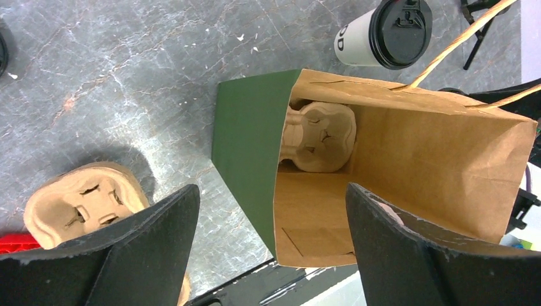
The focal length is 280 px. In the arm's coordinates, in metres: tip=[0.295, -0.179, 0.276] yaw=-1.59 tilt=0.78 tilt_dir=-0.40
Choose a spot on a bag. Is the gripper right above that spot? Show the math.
Bag: at (442, 148)
Where the gripper would land: (209, 136)
Gap right in the picture ≈ 0.221 m
Gap up in the picture ≈ -0.002 m
Picture right, in the arm's axes = (cos(yaw), sin(yaw)) = (cos(-1.59), sin(-1.59)) = (-0.019, -1.000)
Picture up, in the arm's axes = (-sin(yaw), cos(yaw)) = (1.000, -0.019)
Move = gap right × picture right + gap up × picture up = 0.221 × (-0.019, -1.000) + (-0.002) × (1.000, -0.019) = (-0.006, -0.221) m
Target = tip + move = (0.295, -0.179) + (-0.006, -0.221) = (0.289, -0.400) m
Distance to move = √((-0.006)² + (-0.221)²) = 0.221 m
Lined up (within 0.02 m)? 0.221 ≥ 0.02, so no
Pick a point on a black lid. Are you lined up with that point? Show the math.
Black lid: at (400, 22)
Where the gripper would land: (209, 136)
Gap right in the picture ≈ 0.220 m
Gap up in the picture ≈ 0.143 m
Picture right, in the arm's axes = (cos(yaw), sin(yaw)) = (cos(-1.59), sin(-1.59)) = (-0.019, -1.000)
Picture up, in the arm's axes = (-sin(yaw), cos(yaw)) = (1.000, -0.019)
Move = gap right × picture right + gap up × picture up = 0.220 × (-0.019, -1.000) + 0.143 × (1.000, -0.019) = (0.139, -0.223) m
Target = tip + move = (0.295, -0.179) + (0.139, -0.223) = (0.434, -0.402) m
Distance to move = √(0.139² + (-0.223)²) = 0.263 m
Lined up (within 0.02 m)? 0.263 ≥ 0.02, so no
